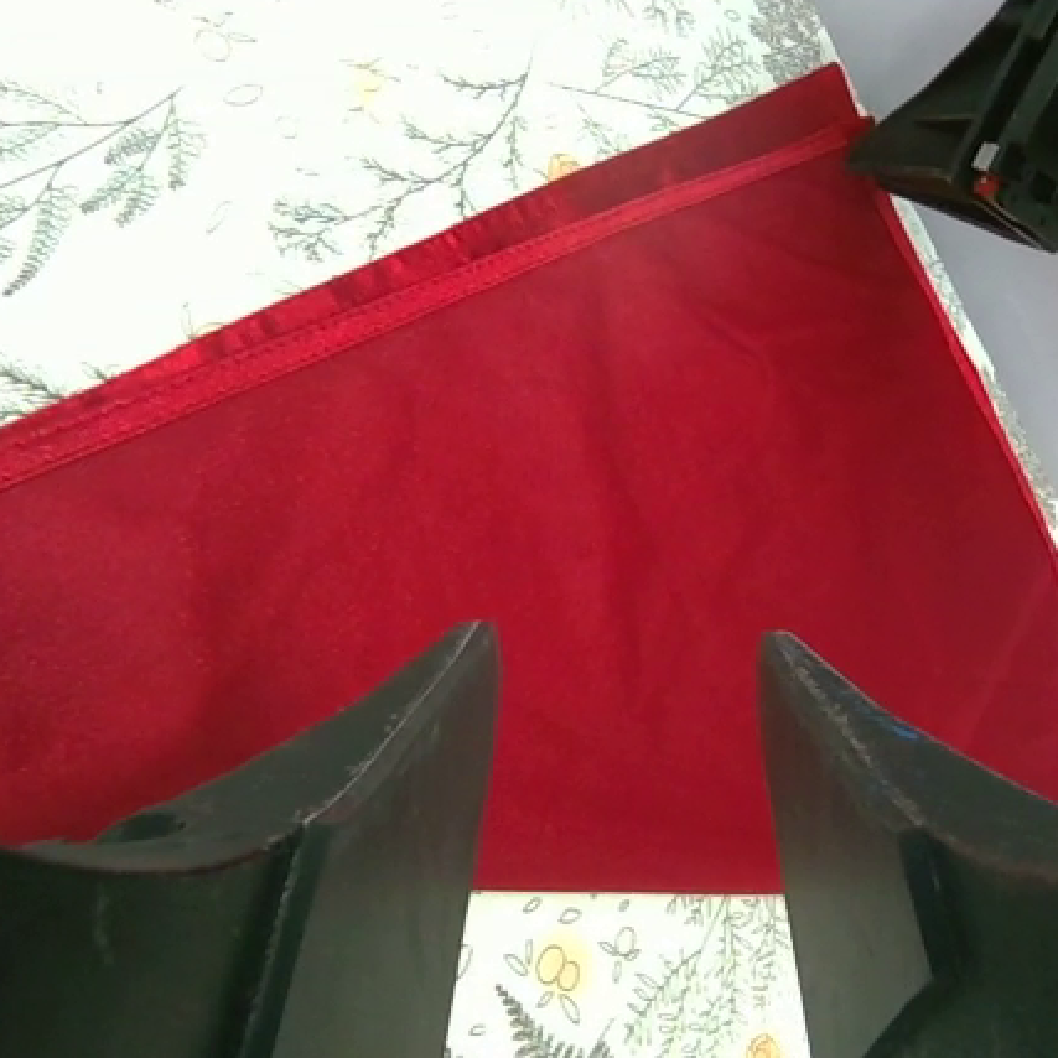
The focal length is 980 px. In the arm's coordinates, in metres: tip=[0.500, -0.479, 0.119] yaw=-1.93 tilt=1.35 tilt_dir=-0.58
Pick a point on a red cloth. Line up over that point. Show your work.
Red cloth: at (655, 417)
Spot straight below the gripper: (347, 724)
Error right in the image: about 0.086 m
Error up in the image: about 0.105 m
Image right, in the arm's axes = (cos(yaw), sin(yaw)) = (cos(-1.93), sin(-1.93)) = (-0.352, -0.936)
Image up, in the arm's axes = (-sin(yaw), cos(yaw)) = (0.936, -0.352)
Move = error right * image right + error up * image up = 0.086 * (-0.352, -0.936) + 0.105 * (0.936, -0.352) = (0.068, -0.117) m
New position = tip + move = (0.500, -0.479) + (0.068, -0.117) = (0.568, -0.596) m
Length of the move = sqrt(0.068^2 + (-0.117)^2) = 0.135 m
Lined up already (within 0.02 m)? 0.135 >= 0.02, so no
